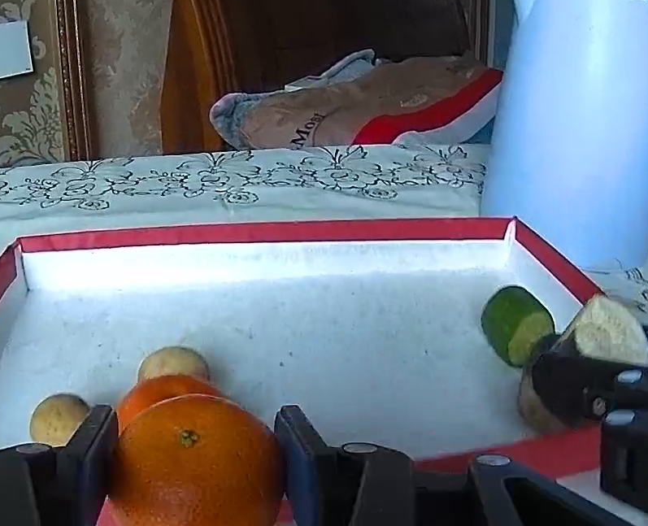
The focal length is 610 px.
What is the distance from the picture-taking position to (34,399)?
0.246 m

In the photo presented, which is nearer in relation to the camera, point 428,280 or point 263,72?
point 428,280

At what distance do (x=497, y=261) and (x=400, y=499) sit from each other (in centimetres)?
32.5

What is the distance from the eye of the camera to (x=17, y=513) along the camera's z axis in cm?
7.2

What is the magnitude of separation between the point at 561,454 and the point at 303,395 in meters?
0.117

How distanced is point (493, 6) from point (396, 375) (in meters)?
3.644

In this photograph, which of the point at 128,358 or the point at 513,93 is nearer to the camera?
the point at 128,358

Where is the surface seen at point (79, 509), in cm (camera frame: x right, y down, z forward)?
(-4.3, 4.5, 9.8)

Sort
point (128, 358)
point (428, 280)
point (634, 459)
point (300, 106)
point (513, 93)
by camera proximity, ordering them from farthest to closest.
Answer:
point (300, 106) > point (513, 93) > point (428, 280) > point (128, 358) > point (634, 459)

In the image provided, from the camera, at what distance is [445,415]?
10.37 inches

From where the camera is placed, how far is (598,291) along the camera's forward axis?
310 mm

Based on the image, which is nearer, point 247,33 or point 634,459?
point 634,459

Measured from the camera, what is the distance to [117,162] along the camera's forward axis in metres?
0.570

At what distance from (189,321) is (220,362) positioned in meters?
0.041

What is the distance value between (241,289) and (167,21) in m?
1.046

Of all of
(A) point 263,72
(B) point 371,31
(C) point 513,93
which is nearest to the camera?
(C) point 513,93

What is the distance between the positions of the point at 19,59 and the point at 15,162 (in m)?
0.175

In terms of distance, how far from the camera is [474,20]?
305.5 centimetres

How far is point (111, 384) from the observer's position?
26.4 centimetres

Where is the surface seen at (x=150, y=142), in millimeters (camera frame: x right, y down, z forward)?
(-362, -258, 1240)

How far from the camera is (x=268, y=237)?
356 millimetres

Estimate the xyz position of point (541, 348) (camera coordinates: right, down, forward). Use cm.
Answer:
(10.2, 3.8, 26.8)

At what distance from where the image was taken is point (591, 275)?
0.414 m
